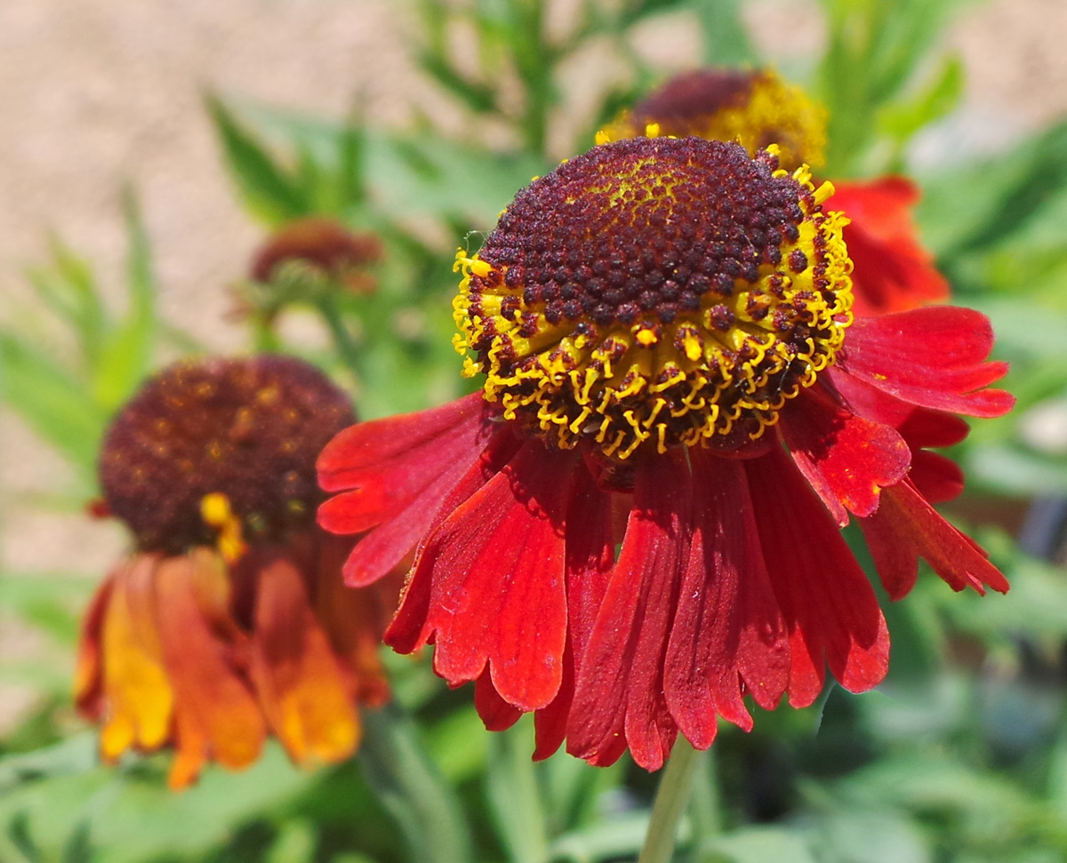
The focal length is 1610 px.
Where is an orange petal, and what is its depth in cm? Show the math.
Location: (203, 677)
Opposite edges: (171, 558), (224, 765)
Size in the image = √((224 - 171)² + (765 - 558)²) = 214 px
Physical size ≈ 1.5 cm
Depth = focal length × physical size / size in the image = 1610 × 1.5 / 214 = 11.3 cm
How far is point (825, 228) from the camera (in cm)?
8.4
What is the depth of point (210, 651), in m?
0.111
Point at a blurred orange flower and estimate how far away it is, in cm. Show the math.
Location: (226, 574)
Opposite edges: (223, 360), (229, 766)
Size in the image = √((229 - 223)² + (766 - 360)²) = 406 px
Physical size ≈ 2.8 cm
Depth = focal length × physical size / size in the image = 1610 × 2.8 / 406 = 11.1 cm
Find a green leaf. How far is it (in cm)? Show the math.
Location: (133, 324)
Opposite edges: (114, 410), (132, 192)
Size in the image = √((132 - 114)² + (410 - 192)²) = 219 px
Physical size ≈ 2.1 cm
Depth = focal length × physical size / size in the image = 1610 × 2.1 / 219 = 15.4 cm
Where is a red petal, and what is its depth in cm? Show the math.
Location: (637, 625)
Opposite edges: (608, 763), (676, 449)
Size in the image = √((676 - 608)² + (763 - 449)²) = 321 px
Physical size ≈ 1.6 cm
Depth = focal length × physical size / size in the image = 1610 × 1.6 / 321 = 8.0 cm
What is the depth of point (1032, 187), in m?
0.140
